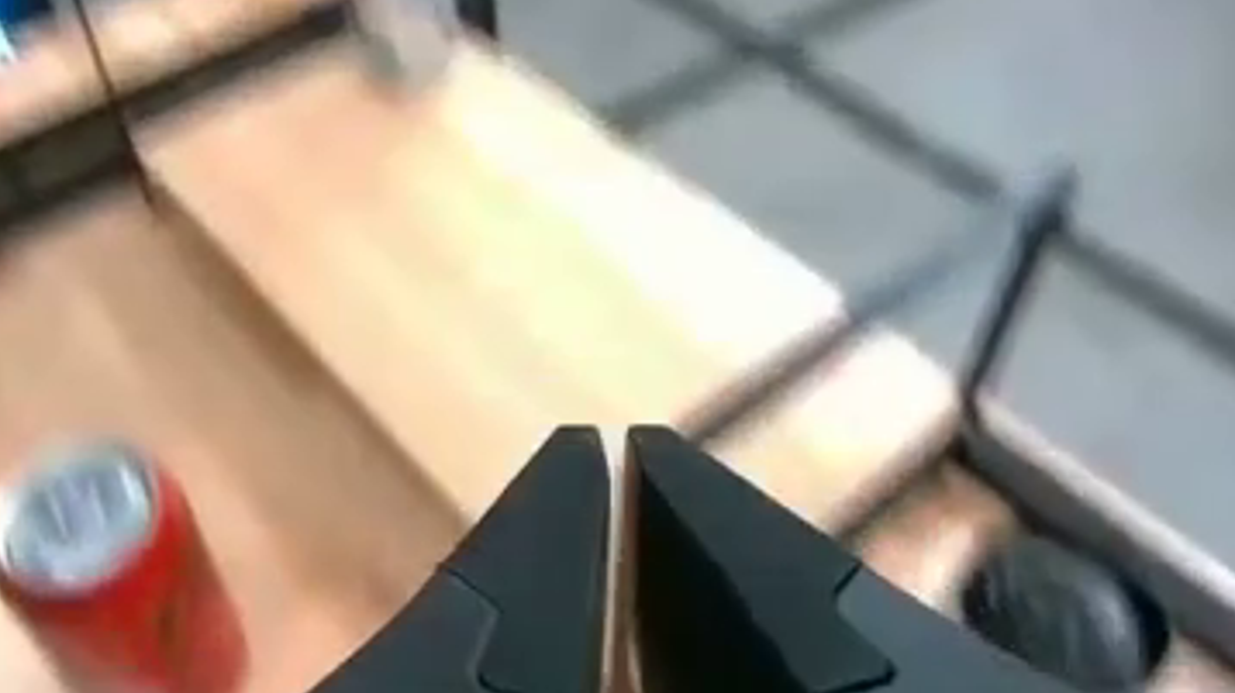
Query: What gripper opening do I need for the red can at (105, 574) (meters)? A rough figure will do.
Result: Looks like 0.06 m.
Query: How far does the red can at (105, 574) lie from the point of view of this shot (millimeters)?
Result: Roughly 349 mm from the viewpoint.
